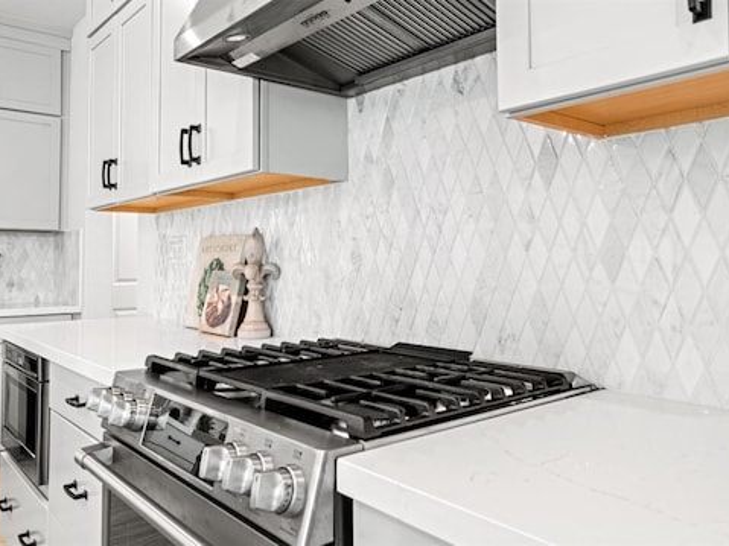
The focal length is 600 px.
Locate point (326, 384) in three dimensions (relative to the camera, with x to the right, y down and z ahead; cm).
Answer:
(-7, 20, 111)

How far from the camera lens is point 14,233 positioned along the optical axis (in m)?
4.00

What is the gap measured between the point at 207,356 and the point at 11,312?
2.63 m

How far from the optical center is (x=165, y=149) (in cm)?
211

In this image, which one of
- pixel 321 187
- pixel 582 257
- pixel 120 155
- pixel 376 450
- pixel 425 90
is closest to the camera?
pixel 376 450

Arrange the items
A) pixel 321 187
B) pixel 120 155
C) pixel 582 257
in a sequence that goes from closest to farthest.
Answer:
pixel 582 257 → pixel 321 187 → pixel 120 155

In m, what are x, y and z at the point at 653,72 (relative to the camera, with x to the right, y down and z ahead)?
(0.40, -0.28, 0.84)

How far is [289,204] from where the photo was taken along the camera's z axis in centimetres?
209

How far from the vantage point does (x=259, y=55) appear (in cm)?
153

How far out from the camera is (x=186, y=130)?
6.43 ft

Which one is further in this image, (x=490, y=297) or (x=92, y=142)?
(x=92, y=142)

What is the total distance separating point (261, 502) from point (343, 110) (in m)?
1.36

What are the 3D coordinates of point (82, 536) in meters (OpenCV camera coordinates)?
(-0.75, 0.70, 1.59)

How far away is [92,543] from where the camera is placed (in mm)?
1537

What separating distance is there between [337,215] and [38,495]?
53.8 inches

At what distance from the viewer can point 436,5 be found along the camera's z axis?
1336 mm

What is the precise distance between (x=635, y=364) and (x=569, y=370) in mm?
140

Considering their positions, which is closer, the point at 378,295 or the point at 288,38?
the point at 288,38

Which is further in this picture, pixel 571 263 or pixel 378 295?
pixel 378 295

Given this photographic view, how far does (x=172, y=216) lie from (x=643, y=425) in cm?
234

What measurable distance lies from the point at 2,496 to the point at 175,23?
2.04 meters

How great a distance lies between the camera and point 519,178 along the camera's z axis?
1.39 meters

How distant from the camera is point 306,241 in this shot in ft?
6.61
